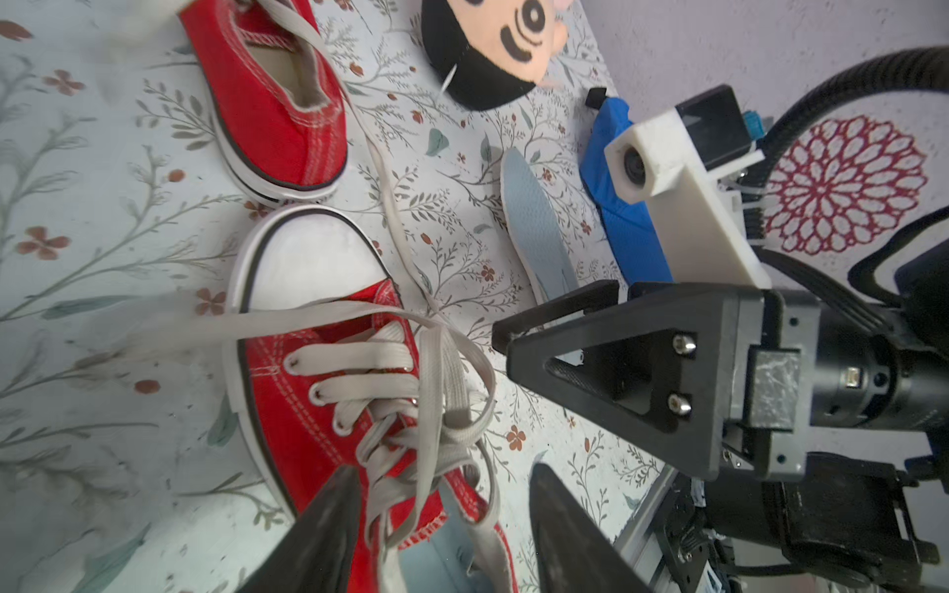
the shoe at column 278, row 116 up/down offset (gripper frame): Up: 8.7 centimetres.
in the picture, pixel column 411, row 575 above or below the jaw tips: Below.
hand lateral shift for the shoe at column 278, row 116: Left: 7.7 centimetres.
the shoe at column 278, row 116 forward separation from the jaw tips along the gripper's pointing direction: 10.3 centimetres.
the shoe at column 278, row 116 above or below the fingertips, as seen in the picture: Above.
